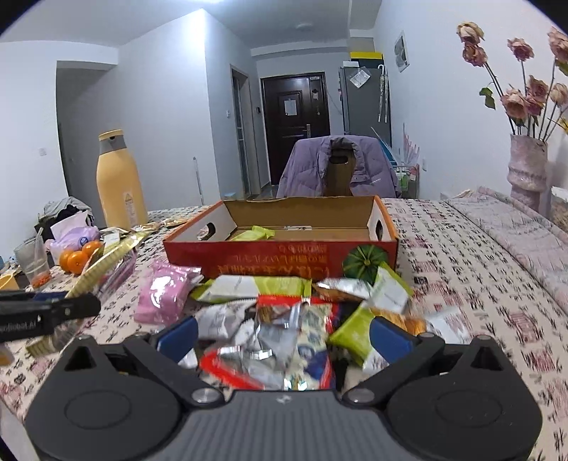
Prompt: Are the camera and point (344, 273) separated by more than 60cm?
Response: no

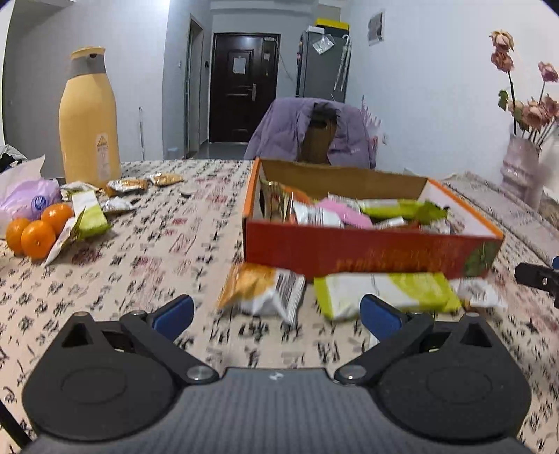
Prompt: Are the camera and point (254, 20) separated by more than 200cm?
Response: yes

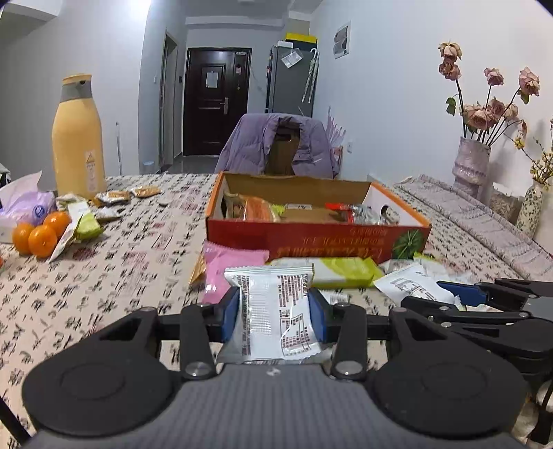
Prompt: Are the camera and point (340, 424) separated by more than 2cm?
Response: yes

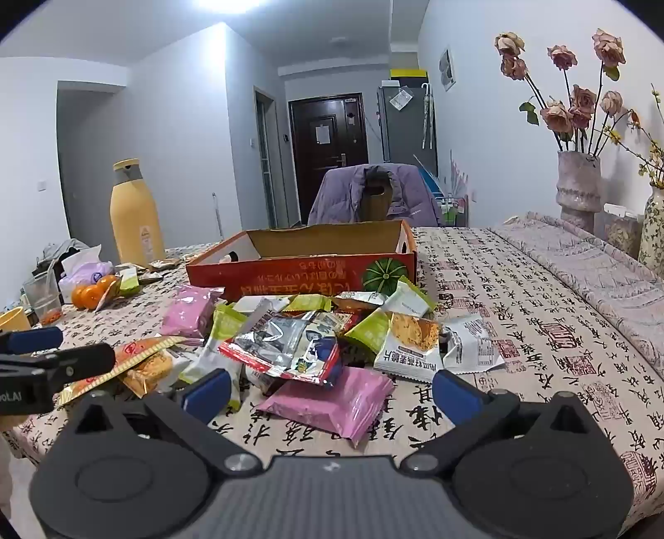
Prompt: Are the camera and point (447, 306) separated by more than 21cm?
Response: yes

